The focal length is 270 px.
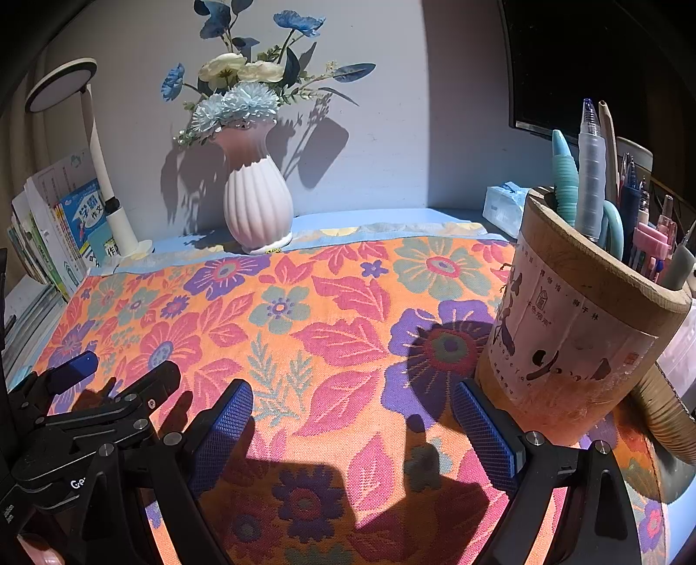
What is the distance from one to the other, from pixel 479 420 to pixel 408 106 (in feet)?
1.364

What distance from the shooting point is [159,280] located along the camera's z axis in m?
0.308

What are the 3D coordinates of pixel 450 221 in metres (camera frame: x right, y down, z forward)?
(0.150, -0.134, 0.371)

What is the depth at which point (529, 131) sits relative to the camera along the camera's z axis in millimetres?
230

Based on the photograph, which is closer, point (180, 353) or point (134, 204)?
point (180, 353)

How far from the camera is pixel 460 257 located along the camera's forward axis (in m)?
0.271

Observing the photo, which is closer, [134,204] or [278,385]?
[278,385]

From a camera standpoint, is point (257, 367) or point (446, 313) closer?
point (257, 367)

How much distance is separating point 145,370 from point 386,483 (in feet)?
0.737

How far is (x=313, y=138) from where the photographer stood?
355mm

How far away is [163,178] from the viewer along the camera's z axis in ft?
1.266

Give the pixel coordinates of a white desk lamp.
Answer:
[105,174]

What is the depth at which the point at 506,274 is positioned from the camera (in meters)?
0.242

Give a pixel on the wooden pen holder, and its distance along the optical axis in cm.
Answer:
(579, 330), 6.9 cm

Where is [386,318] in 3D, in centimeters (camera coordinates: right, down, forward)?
(2.8, 0.7, 21.5)

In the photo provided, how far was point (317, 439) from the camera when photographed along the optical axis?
0.143 meters

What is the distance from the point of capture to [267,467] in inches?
5.11

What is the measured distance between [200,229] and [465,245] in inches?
18.89

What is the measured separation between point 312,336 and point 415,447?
0.379 ft
